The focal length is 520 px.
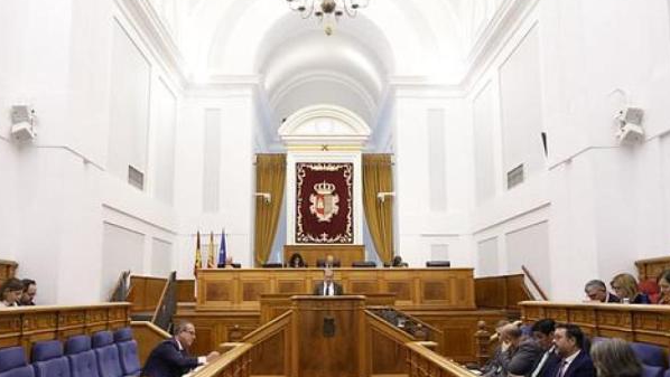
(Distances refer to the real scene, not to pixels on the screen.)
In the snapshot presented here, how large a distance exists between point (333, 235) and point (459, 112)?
13.5 feet

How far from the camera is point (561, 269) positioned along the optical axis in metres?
6.89

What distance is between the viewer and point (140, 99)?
9243 mm

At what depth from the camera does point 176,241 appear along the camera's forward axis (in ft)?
35.9

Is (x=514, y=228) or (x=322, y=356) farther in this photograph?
(x=514, y=228)

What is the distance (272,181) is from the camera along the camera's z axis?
1389cm

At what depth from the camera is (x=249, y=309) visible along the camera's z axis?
27.5 feet

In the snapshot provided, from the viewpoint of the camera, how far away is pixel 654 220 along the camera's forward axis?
594cm

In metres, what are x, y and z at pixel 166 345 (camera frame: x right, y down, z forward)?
(-1.26, 1.18, 3.78)

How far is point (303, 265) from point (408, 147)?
393 centimetres

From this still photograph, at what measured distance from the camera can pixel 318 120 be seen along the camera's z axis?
750 inches

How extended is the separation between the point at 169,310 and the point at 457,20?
882cm

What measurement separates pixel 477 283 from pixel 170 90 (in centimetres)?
737

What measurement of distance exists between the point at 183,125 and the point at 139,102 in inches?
102

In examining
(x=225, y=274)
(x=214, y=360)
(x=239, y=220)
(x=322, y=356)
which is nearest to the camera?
(x=214, y=360)

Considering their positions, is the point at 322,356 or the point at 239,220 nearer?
the point at 322,356

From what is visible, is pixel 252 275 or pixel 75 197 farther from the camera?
pixel 252 275

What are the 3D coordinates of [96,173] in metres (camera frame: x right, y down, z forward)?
(-3.19, -0.18, 6.96)

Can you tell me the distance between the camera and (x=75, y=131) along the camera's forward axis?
640cm

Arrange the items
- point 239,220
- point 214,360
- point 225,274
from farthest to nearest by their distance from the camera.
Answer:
1. point 239,220
2. point 225,274
3. point 214,360

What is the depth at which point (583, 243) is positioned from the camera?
252 inches

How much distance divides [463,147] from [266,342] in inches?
289

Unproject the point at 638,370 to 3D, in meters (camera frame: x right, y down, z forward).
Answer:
(1.36, 0.82, 2.31)
